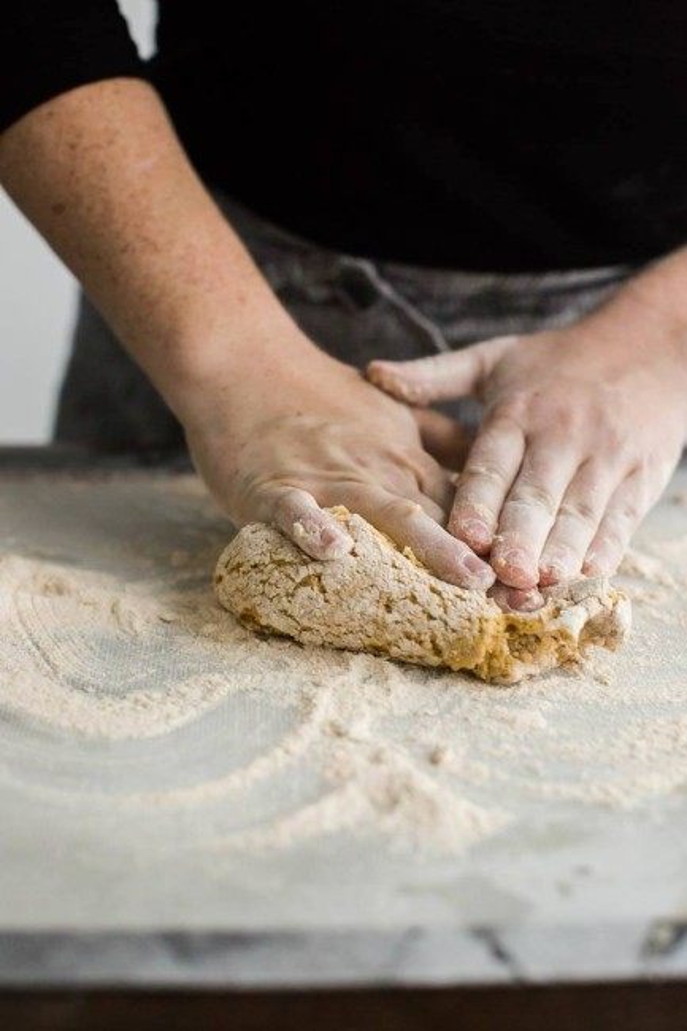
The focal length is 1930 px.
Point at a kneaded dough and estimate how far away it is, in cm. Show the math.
Position in the image: (408, 606)
Edge pixels: (218, 574), (617, 641)
Size in pixels = √((617 − 218)² + (641 − 574)²) = 405 px
Physical size ≈ 19.0 cm
Depth = focal length × physical size ÷ size in pixels = 1930 × 19.0 ÷ 405 = 90.5 cm
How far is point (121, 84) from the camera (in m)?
1.046
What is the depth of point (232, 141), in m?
1.172
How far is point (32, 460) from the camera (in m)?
1.143
